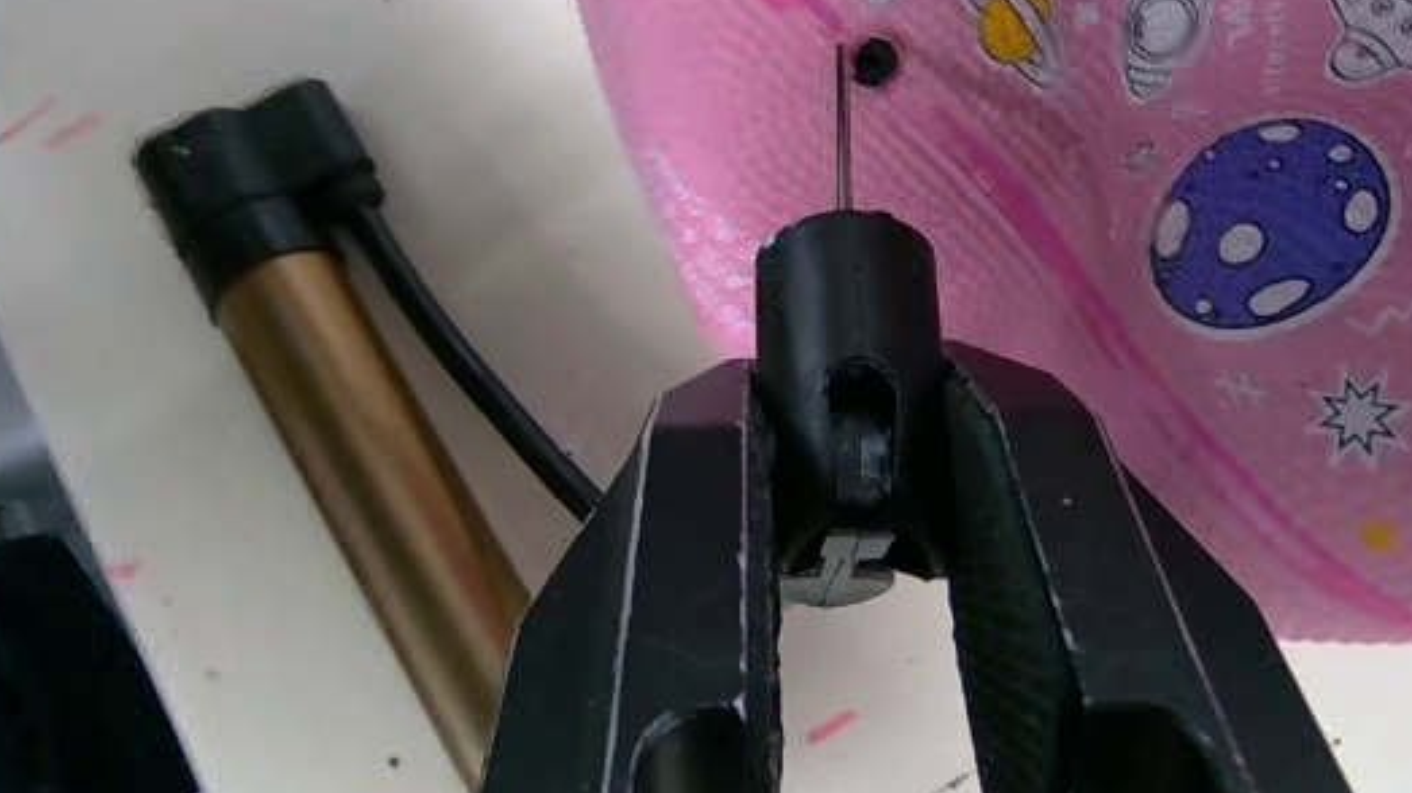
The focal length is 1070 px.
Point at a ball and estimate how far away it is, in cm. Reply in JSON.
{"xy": [1281, 165], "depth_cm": 11.2}
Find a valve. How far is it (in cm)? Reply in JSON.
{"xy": [876, 57], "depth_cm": 12.9}
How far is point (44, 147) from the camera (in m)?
0.269
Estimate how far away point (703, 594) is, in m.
0.066
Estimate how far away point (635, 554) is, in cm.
7.0
